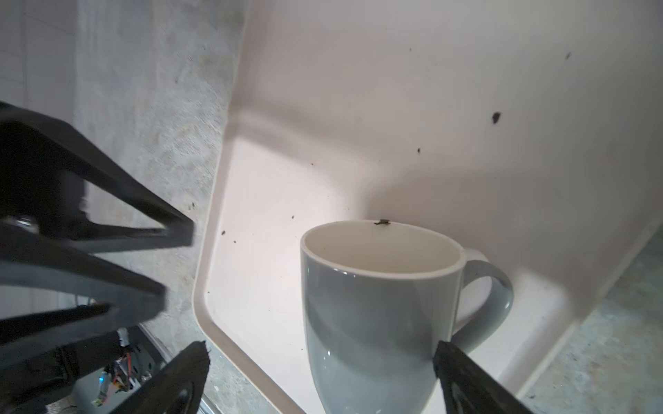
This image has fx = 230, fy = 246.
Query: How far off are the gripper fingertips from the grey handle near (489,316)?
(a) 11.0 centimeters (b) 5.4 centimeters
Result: (a)
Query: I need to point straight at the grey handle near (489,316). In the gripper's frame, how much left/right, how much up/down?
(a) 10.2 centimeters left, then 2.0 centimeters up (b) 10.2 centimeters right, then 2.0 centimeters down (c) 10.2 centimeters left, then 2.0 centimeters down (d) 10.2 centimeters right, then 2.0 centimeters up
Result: (b)
